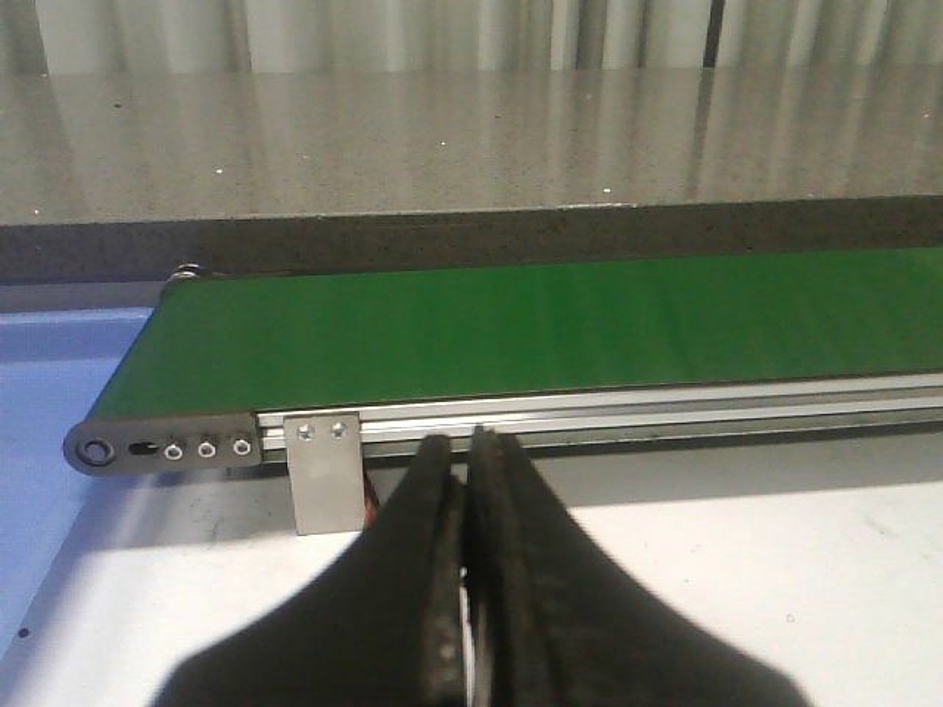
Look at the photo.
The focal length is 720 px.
**Is the small metal bracket's width bigger than 50 millimetres? Reply YES or NO.**
NO

